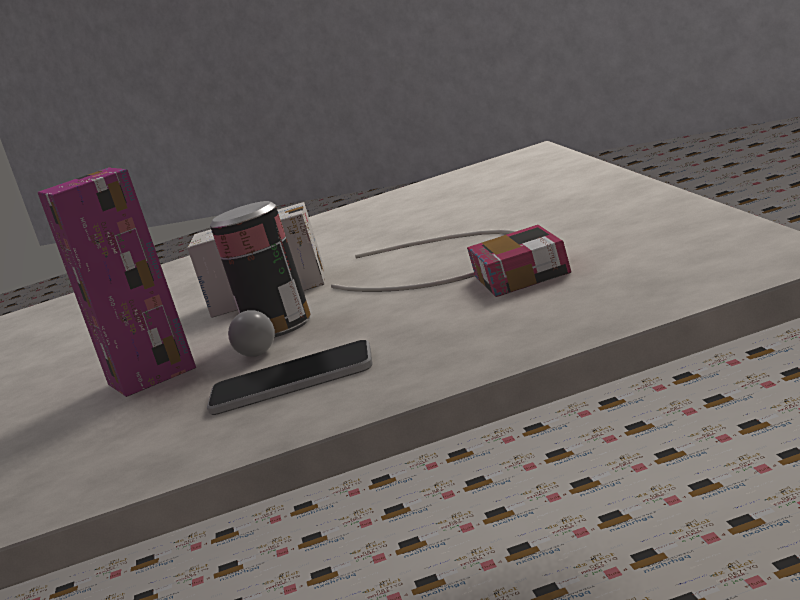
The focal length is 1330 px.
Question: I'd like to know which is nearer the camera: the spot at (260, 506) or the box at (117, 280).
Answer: the box at (117, 280)

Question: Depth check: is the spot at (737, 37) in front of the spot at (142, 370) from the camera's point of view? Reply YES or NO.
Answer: NO

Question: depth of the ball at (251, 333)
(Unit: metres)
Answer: 1.21m

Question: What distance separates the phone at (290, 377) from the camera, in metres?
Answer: 1.11m

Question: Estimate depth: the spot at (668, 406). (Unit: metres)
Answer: 2.46m

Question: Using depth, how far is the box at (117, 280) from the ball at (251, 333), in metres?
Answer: 0.13m

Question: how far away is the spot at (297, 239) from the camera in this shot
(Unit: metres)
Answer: 1.42m

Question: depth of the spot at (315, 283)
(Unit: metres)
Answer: 1.43m

